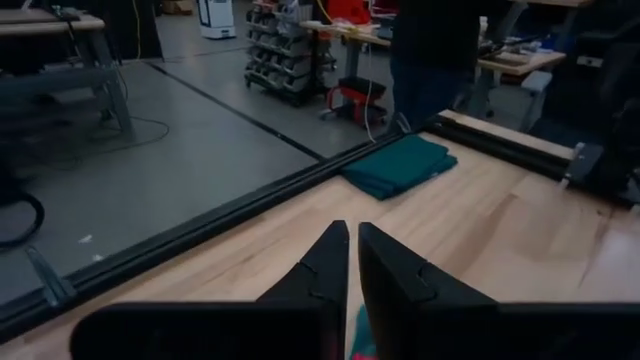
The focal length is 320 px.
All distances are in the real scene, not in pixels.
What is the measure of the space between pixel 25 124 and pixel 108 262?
2860 millimetres

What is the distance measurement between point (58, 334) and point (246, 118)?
2.99 meters

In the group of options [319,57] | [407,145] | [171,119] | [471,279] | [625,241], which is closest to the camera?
[471,279]

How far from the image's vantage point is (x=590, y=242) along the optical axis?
500 mm

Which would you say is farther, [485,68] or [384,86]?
[384,86]

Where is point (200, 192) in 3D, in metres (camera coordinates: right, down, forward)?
(-0.797, 0.063, 2.118)

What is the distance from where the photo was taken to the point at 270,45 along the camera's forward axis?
3.45 metres

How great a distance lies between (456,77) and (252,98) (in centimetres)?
260.7

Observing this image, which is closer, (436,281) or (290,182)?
(436,281)

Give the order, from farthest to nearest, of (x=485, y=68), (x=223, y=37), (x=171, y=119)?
(x=223, y=37)
(x=171, y=119)
(x=485, y=68)

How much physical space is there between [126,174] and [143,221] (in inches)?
23.64

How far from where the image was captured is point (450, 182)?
2.064 feet

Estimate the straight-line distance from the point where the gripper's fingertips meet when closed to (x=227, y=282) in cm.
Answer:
33.4

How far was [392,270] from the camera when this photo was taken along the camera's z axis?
71 millimetres

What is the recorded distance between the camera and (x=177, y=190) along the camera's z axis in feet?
6.98

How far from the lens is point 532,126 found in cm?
188.3

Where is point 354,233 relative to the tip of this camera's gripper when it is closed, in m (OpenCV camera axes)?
(0.039, 0.058, 0.383)

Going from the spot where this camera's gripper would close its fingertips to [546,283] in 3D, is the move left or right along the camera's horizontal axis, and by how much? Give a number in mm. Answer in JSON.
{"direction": "right", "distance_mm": 280}

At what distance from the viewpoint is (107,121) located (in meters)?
2.93

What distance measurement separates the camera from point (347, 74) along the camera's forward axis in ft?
11.13

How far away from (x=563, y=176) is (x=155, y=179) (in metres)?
2.26

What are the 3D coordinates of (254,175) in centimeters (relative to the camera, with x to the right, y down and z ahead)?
(-48.7, -5.4, 233.2)

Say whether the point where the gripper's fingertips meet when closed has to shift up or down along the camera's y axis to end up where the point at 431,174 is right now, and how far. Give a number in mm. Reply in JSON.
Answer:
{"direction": "up", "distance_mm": 36}

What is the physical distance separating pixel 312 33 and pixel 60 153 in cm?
247.6

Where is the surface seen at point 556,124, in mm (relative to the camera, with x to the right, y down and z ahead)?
(1341, -335, 1834)

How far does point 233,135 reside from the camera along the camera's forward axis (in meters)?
2.85

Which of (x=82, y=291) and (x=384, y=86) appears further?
(x=384, y=86)
